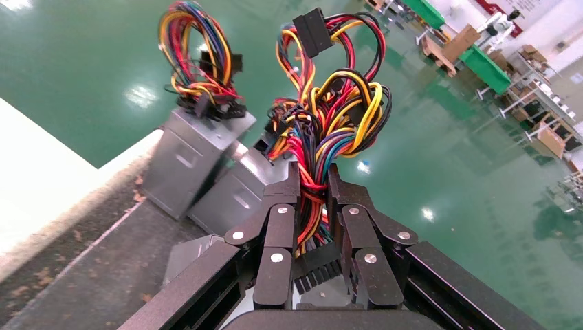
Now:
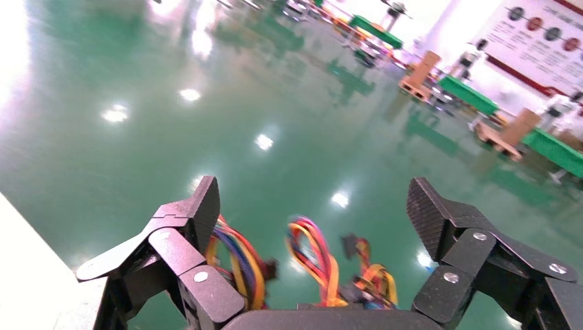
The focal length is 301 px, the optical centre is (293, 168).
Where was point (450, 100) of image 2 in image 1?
[402, 10]
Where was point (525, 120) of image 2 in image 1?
[466, 37]
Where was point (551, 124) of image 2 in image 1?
[486, 42]
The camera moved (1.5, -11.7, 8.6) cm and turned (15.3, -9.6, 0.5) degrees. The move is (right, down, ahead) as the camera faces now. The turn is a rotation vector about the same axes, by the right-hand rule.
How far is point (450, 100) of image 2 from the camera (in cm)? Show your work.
Same point in image 1: (402, 10)
Lens distortion: small
Without the rotation = (402, 10) rotated by (-15.3, 9.6, -0.5) degrees = (448, 93)
Parallax in y = 93 - 100 = -7 px, too small to triangulate
Depth by eye ~ 439.1 cm
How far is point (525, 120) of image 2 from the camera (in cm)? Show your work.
Same point in image 1: (466, 37)
Lens distortion: small
Without the rotation = (466, 37) rotated by (-15.3, 9.6, -0.5) degrees = (522, 114)
Parallax in y = 114 - 120 = -6 px, too small to triangulate
Depth by eye ~ 390.8 cm
